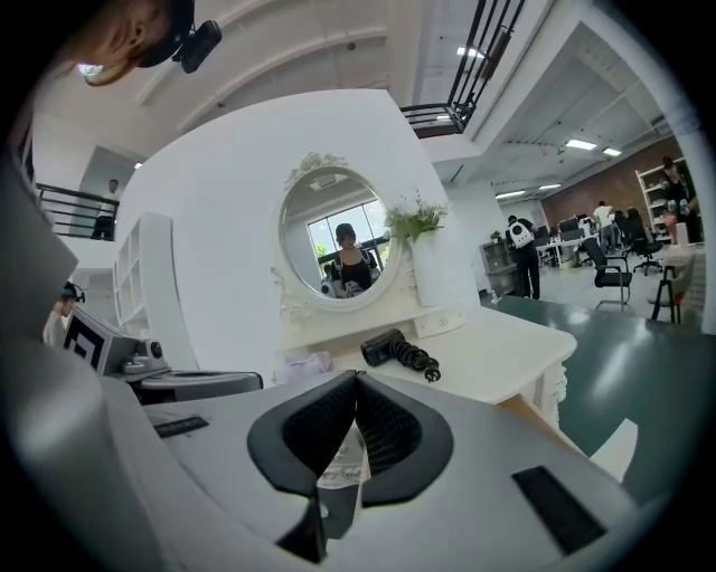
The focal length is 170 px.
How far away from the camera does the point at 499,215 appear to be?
2.890m

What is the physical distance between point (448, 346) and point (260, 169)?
1074 millimetres

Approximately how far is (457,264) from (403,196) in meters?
0.344

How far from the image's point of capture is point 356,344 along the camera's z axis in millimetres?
622

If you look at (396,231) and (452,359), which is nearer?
(452,359)

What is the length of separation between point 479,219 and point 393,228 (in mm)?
3639

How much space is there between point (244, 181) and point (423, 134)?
2.855 m

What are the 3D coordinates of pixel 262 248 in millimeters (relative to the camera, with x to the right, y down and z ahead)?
(-423, -163, 678)

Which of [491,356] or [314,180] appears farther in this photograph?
[314,180]

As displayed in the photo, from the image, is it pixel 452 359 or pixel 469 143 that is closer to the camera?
pixel 452 359

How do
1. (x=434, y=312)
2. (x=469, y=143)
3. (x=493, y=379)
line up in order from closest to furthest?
1. (x=493, y=379)
2. (x=434, y=312)
3. (x=469, y=143)

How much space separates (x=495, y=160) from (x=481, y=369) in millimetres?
3752

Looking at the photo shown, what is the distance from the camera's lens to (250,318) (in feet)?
2.312

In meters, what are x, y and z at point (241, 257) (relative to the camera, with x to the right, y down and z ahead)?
(-0.552, -0.132, 0.697)

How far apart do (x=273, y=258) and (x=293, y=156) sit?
489mm

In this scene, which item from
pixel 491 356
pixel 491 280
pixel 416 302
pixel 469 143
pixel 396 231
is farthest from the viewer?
pixel 491 280

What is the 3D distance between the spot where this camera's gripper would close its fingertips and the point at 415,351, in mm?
292

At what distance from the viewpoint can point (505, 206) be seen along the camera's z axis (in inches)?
125.09

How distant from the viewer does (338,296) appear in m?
0.659

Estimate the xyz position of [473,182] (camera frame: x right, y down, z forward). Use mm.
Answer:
(2562, -2284, 2965)

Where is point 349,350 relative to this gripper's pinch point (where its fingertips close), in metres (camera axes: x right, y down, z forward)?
(-0.025, 0.190, 0.499)

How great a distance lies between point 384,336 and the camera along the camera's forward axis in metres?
0.450

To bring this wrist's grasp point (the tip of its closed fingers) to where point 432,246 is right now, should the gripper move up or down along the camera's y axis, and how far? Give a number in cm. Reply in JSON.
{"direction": "up", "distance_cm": 17.9}

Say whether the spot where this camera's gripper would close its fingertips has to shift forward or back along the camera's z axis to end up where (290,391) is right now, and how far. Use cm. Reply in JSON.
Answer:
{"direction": "back", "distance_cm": 3.2}

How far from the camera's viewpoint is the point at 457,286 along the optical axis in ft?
1.992

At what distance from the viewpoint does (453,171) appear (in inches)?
96.91

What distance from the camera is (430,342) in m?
0.464
